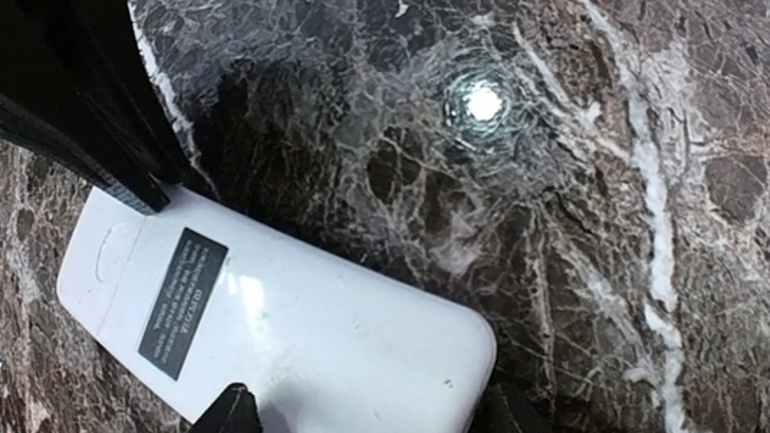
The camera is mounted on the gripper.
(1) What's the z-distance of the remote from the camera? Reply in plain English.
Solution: Looks like 0.10 m.
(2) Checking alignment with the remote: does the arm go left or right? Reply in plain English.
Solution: left
